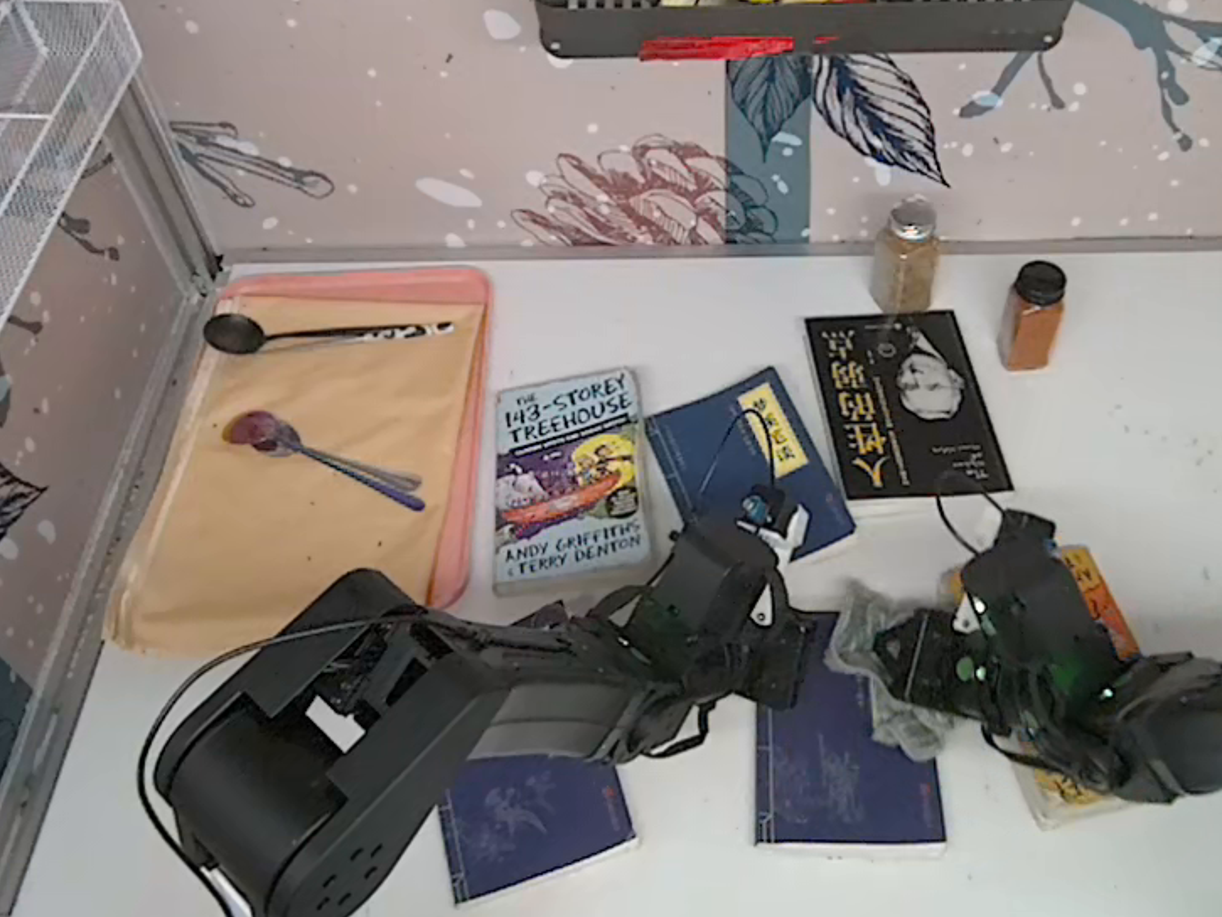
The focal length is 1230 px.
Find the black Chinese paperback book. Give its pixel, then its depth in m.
(907, 413), 1.085 m
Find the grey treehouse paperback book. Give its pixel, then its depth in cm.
(568, 450), 104.7 cm
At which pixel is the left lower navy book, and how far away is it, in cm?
(509, 825), 86.3 cm
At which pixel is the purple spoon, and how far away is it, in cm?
(258, 429), 109.1 cm
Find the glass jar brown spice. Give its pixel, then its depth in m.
(907, 268), 1.126 m
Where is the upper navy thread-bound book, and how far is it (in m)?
(715, 447), 1.077 m
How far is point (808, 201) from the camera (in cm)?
124.8
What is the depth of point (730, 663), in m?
0.82
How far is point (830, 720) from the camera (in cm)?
91.1
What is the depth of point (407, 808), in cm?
49.0
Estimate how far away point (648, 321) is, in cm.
116.3
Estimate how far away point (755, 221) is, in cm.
126.7
